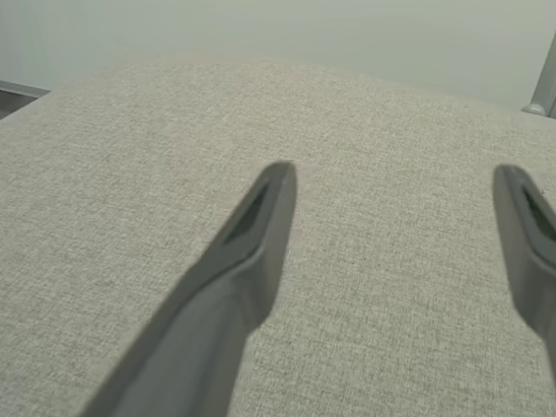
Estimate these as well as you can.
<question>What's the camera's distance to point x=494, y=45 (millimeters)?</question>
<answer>665 mm</answer>
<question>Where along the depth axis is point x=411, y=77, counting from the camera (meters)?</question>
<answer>0.738 m</answer>
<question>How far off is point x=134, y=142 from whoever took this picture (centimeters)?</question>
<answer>34.6 cm</answer>
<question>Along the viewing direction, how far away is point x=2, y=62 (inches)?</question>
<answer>38.3 in</answer>
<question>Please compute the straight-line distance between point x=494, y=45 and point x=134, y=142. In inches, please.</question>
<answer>21.7 in</answer>
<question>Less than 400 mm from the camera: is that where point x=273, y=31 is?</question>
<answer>No</answer>
